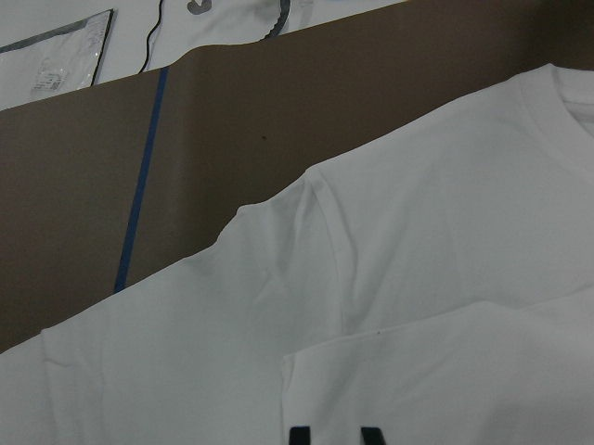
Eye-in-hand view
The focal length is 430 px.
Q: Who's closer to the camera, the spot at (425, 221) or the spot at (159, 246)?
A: spot at (425, 221)
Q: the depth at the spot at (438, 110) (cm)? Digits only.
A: 31.8
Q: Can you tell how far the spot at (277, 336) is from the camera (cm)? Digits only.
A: 28.9
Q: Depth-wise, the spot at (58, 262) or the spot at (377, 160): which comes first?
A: spot at (377, 160)
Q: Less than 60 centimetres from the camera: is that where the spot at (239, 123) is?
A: yes
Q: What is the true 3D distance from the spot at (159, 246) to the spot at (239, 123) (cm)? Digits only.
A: 12.7
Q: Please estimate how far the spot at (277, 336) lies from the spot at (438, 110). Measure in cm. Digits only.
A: 20.0
